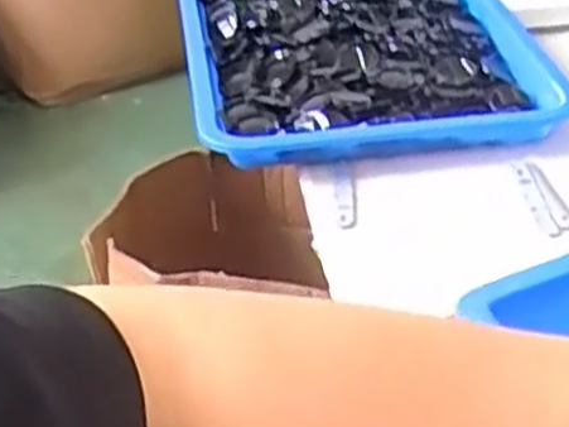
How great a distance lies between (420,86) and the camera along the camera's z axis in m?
0.879

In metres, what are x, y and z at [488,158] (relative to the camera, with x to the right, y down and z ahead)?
(0.171, -0.046, 0.800)

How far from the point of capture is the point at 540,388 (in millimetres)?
332

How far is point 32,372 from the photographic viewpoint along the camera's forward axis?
11.89 inches

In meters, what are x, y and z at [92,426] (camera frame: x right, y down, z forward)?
(-0.058, 0.065, 0.303)

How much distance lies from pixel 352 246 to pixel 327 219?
0.100 feet

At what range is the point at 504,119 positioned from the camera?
2.648ft

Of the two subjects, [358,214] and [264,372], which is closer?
[264,372]

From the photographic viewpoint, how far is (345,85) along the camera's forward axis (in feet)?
2.878

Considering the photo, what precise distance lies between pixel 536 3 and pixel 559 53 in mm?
63

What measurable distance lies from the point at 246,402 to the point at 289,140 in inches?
18.45

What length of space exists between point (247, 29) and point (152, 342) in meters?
0.690

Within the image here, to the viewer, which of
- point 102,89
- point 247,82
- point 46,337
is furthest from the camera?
point 102,89

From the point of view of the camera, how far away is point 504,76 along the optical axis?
0.892 m

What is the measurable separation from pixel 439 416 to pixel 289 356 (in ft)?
0.177

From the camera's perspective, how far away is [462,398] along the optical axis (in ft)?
1.062

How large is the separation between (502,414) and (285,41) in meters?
0.681

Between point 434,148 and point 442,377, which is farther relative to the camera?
point 434,148

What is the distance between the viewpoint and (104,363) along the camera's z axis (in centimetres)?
32.0

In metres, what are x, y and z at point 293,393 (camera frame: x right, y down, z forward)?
(0.003, 0.059, 0.318)

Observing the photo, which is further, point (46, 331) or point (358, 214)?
point (358, 214)

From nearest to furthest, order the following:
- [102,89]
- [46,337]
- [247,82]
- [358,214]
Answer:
1. [46,337]
2. [358,214]
3. [247,82]
4. [102,89]

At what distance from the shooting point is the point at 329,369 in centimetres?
31.9
